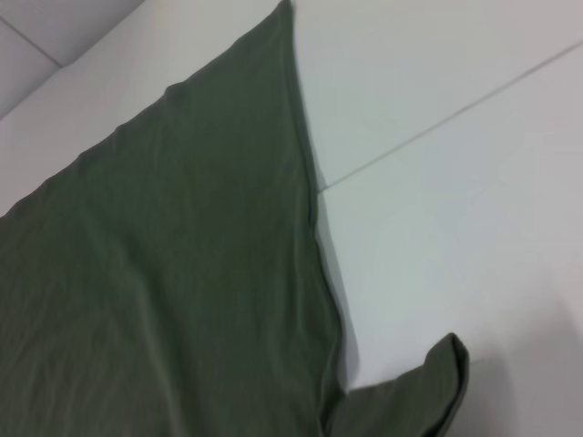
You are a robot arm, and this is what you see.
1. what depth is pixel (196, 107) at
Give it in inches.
22.3 in
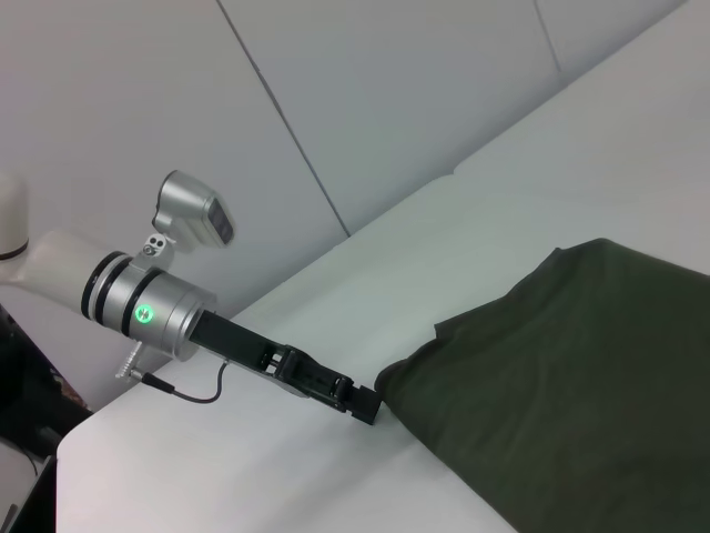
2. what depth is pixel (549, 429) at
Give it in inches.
16.9 in
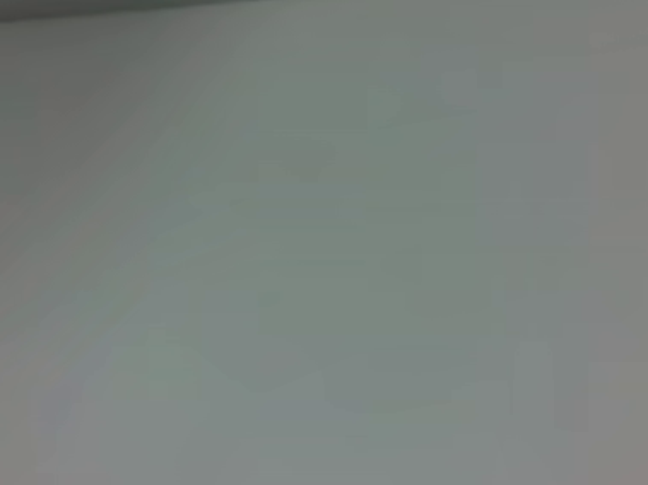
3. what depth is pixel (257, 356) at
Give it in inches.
17.4 in
